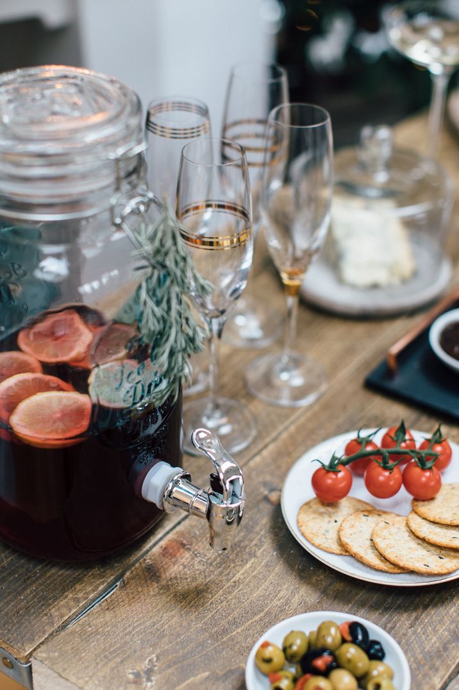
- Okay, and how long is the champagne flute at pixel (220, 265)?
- That's around 21.3 cm.
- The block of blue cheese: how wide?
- Best guess: 7.2 cm.
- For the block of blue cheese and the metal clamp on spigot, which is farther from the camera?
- The block of blue cheese.
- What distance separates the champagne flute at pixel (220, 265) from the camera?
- Somewhere near 82.8 cm.
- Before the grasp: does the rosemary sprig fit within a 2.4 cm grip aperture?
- No.
